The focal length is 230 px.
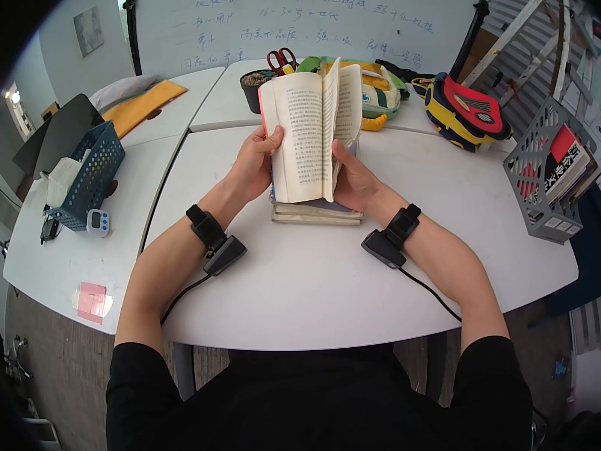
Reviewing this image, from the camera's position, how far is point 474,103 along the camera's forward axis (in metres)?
0.489

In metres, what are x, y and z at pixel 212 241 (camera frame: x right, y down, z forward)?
(-0.130, 0.023, 0.323)

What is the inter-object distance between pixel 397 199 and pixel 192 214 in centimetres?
30.5

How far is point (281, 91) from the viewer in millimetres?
316

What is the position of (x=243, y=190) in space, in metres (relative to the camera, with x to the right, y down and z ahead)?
(-0.085, -0.052, 0.335)

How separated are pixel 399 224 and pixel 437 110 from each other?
42.8 cm

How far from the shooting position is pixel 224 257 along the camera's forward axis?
0.327 meters

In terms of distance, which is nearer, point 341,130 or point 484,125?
point 341,130

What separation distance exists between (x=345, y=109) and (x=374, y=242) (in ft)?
0.670

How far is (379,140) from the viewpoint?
505 mm

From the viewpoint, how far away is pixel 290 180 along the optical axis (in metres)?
0.333

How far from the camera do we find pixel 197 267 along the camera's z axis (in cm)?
31.7

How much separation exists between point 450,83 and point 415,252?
0.576m

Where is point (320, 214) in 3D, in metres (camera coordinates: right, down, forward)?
(0.032, -0.018, 0.377)

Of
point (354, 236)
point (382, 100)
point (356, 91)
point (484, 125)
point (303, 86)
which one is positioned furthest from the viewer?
point (382, 100)

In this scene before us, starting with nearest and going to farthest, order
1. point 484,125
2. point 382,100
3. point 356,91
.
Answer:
point 356,91 → point 484,125 → point 382,100

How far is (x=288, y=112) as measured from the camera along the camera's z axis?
31.9cm

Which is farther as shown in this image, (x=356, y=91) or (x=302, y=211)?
(x=302, y=211)

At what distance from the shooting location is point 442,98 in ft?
1.519

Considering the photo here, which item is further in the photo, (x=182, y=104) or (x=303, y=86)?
(x=182, y=104)

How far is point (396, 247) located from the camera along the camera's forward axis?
1.083 feet

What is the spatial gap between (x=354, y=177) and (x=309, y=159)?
7.0cm

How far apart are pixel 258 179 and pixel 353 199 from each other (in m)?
0.153
